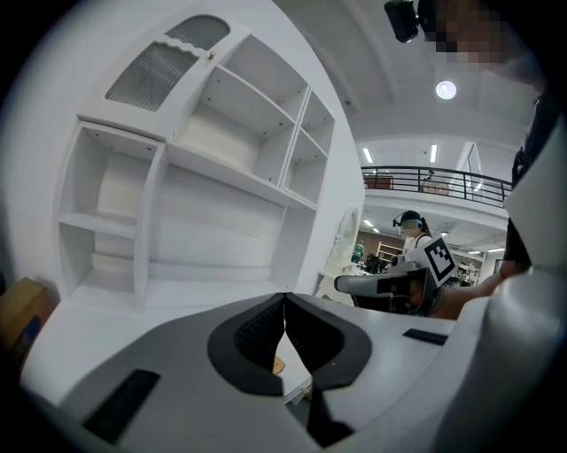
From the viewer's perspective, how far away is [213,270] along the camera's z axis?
628 mm

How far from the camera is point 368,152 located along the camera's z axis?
13.537 feet

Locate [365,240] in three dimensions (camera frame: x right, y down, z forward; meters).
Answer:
(3.998, 0.616, 5.823)

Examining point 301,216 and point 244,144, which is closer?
point 244,144

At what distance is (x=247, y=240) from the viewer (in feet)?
2.477

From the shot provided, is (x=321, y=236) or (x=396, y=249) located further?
(x=396, y=249)

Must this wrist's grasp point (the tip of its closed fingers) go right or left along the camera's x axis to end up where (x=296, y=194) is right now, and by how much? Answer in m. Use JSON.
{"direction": "right", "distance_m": 0.056}

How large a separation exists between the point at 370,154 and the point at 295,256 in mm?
5506

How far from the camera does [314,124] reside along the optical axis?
0.801m

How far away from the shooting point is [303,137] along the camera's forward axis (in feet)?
1.938

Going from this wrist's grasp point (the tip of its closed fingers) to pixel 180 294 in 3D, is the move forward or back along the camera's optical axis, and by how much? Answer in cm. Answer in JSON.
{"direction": "forward", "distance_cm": 31.7}

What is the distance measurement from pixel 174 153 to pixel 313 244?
1.152 meters

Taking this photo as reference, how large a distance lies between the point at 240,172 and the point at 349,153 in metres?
1.624

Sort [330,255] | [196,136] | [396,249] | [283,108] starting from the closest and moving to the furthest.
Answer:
[196,136], [283,108], [330,255], [396,249]

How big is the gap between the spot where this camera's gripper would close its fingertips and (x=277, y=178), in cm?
48.7

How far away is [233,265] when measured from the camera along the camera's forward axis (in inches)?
28.23

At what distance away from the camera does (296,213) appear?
826mm

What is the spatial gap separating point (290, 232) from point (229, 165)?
1.811ft

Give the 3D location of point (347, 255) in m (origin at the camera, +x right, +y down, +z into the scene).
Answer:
(0.994, 0.424, 1.893)

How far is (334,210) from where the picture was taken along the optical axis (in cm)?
137.7

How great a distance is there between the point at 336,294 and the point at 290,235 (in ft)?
3.002

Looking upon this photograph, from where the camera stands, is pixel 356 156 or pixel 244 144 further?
pixel 356 156

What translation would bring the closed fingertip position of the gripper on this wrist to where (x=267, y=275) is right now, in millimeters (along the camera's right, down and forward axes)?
(-110, 274, 764)

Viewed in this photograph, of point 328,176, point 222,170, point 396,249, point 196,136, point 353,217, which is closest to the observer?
point 222,170

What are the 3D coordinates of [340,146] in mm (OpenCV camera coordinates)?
(643, -896, 1276)

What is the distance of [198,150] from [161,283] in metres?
0.545

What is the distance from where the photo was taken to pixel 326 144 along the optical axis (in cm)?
73.1
